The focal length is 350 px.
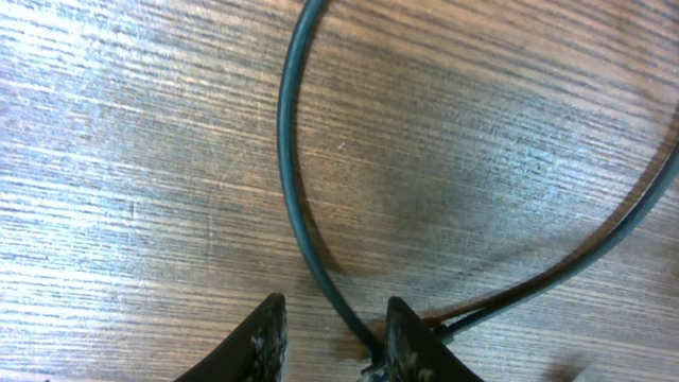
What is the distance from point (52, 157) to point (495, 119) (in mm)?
123

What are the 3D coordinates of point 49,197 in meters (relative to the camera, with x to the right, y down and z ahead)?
(-0.077, 0.002, 0.090)

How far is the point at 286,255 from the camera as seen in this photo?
0.107 metres

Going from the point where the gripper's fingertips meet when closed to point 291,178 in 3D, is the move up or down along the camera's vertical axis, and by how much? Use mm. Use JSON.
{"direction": "up", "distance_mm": 37}

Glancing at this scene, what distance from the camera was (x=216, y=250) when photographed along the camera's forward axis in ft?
0.338

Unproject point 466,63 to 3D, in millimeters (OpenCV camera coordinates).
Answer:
(36, -37, 97)

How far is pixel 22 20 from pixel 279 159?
0.066 metres

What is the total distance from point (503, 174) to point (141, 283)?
11.7 centimetres

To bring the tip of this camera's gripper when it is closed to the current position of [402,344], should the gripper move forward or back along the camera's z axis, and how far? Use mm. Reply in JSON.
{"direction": "back", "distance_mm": 22}

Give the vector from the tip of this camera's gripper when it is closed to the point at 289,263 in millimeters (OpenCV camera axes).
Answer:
(-15, -11, 13)

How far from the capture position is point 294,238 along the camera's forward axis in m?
0.106

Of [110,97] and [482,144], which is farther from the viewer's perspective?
[482,144]

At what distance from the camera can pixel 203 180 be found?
96 mm

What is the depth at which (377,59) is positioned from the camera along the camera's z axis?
0.306 feet

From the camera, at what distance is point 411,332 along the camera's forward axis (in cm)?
7.2

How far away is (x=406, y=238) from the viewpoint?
112 millimetres

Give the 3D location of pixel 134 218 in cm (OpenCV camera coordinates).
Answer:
(-5.8, 0.7, 9.6)

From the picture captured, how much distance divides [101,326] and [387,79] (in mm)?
113

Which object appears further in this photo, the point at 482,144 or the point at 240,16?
the point at 482,144

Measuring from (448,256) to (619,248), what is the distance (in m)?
0.069

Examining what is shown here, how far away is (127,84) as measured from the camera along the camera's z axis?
0.085m

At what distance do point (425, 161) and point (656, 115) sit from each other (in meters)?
0.080

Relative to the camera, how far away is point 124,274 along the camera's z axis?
10.0 centimetres

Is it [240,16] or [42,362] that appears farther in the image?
[42,362]

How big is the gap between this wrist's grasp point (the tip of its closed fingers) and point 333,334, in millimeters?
29
